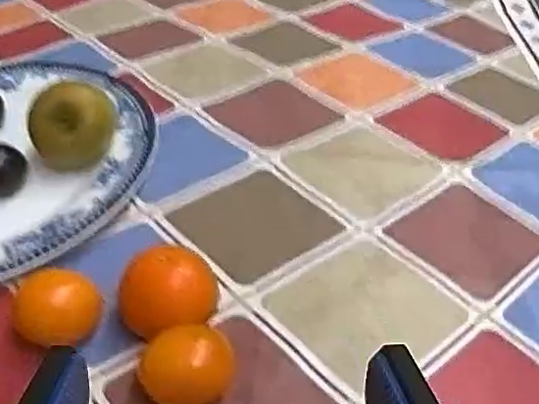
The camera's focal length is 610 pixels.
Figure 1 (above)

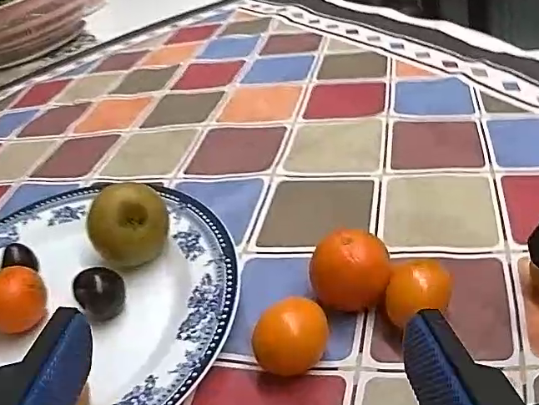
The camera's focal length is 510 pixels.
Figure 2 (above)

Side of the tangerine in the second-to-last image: left.
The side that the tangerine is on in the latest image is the right.
